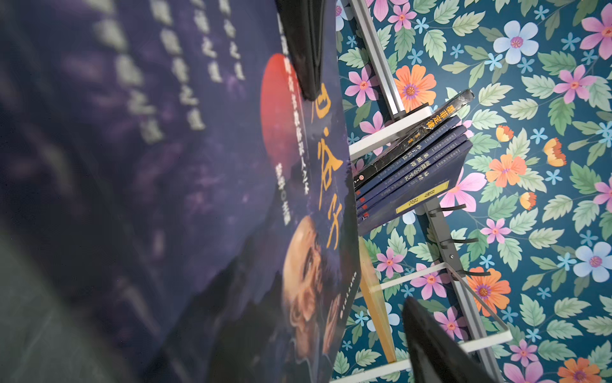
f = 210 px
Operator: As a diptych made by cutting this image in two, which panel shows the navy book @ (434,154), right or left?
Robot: right
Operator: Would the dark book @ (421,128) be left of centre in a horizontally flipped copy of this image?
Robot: yes
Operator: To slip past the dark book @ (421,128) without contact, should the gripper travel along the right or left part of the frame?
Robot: left
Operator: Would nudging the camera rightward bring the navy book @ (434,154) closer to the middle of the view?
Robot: yes
